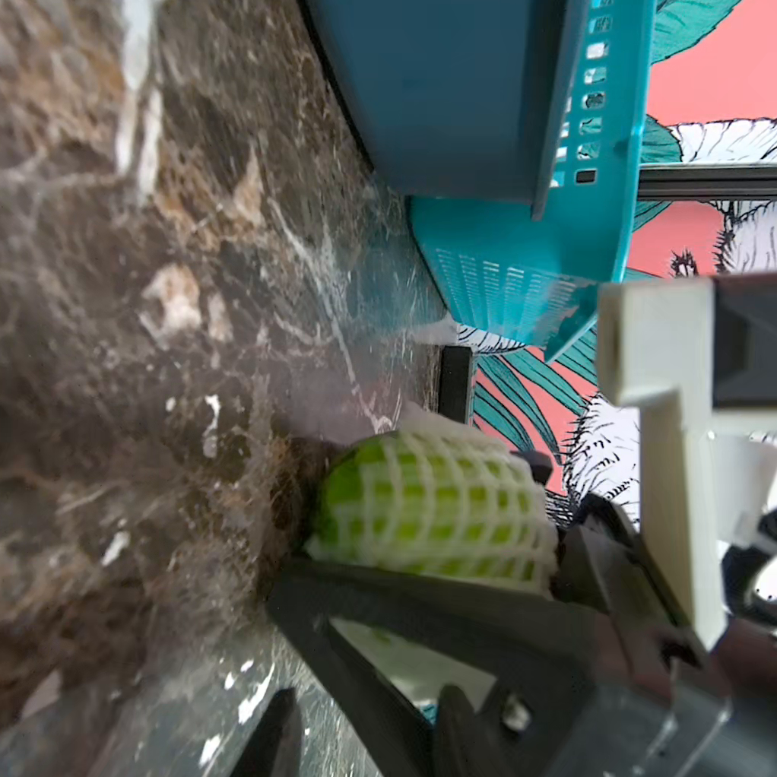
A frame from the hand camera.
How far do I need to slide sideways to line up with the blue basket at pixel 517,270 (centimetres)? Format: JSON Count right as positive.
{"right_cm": 8.2}
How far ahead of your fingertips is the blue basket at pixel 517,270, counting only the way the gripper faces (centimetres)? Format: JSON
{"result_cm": 21.7}
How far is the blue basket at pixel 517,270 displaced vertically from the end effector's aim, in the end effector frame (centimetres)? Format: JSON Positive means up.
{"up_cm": 3.3}
